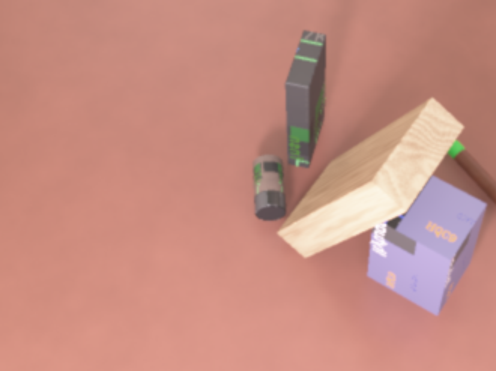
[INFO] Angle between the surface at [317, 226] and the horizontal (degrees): 90
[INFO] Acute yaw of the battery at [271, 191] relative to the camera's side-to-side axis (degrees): 88
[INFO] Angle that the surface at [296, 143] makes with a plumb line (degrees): 0
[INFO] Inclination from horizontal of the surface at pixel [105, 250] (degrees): 0
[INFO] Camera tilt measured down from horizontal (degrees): 58
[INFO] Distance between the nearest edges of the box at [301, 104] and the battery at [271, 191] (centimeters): 0.7
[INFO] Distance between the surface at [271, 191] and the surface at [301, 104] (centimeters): 8.1
